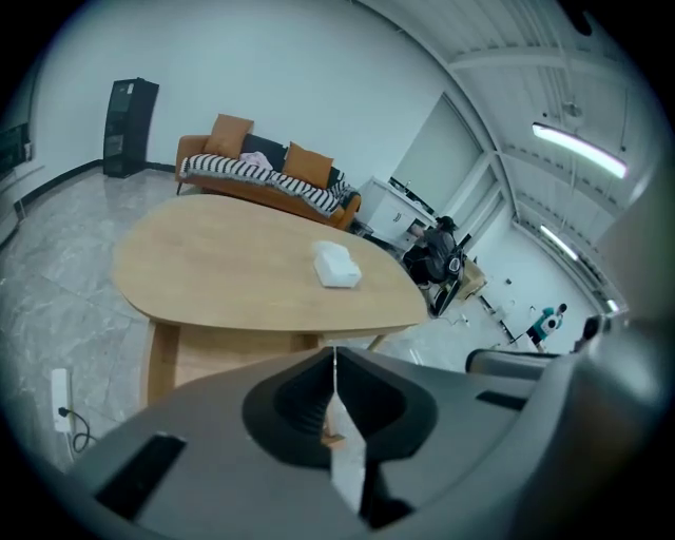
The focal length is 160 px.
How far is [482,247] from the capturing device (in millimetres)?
3584

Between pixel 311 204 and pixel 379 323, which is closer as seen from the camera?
pixel 379 323

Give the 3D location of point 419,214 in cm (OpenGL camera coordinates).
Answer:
(115.2, 77.7, -197.4)

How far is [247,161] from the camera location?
1255mm

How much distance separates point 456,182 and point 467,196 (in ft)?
1.94

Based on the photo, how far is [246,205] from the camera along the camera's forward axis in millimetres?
517

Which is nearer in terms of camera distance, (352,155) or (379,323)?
(379,323)

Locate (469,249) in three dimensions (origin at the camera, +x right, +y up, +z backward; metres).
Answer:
(3.651, 0.594, -3.562)

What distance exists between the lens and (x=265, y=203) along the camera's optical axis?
1287mm

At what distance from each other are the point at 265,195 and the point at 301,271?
1171mm

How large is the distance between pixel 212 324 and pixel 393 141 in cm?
248.5

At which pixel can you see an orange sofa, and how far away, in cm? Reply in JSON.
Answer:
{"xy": [264, 174], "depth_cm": 120.9}

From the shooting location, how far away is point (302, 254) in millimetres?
452

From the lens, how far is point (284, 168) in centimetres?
145.3

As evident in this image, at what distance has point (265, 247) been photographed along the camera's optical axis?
15.75 inches

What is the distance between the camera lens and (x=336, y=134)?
151.3 cm

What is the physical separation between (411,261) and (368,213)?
31.91 inches
